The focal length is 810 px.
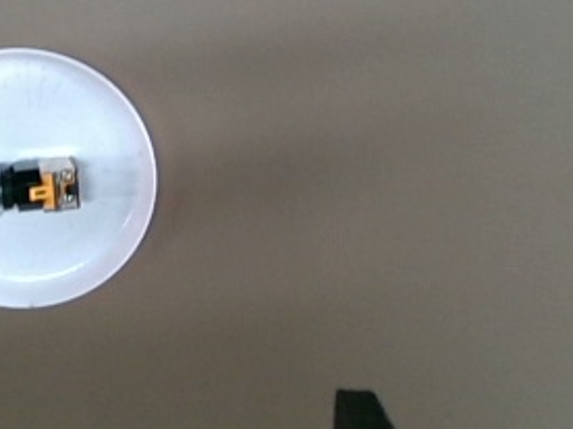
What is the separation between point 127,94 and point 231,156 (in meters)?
0.09

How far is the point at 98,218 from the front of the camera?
56.4cm

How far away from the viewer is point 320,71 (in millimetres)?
570

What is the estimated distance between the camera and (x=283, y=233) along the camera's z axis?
603 millimetres

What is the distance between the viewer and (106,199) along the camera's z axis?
56.1cm

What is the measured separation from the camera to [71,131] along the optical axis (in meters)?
0.54

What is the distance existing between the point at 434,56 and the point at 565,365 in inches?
10.83

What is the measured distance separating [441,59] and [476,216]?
0.12 metres

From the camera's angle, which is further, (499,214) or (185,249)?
(499,214)

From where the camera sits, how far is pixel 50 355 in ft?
1.95

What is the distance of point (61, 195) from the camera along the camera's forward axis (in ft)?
1.72

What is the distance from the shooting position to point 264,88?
1.853 feet

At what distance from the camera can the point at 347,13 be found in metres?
0.56

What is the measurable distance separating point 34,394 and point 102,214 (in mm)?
153

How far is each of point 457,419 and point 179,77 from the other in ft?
1.16

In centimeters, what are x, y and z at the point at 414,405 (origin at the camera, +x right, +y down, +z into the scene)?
(9.6, 14.7, 67.2)

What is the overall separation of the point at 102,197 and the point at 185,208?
2.39 inches

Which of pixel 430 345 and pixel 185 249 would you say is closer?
pixel 185 249

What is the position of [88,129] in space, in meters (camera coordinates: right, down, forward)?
(-0.138, -0.059, 0.544)

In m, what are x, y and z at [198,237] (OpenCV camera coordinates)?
(-0.065, 0.016, 0.590)
